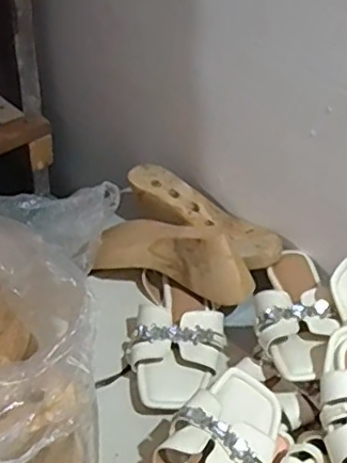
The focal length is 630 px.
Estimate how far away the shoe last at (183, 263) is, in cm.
76.7
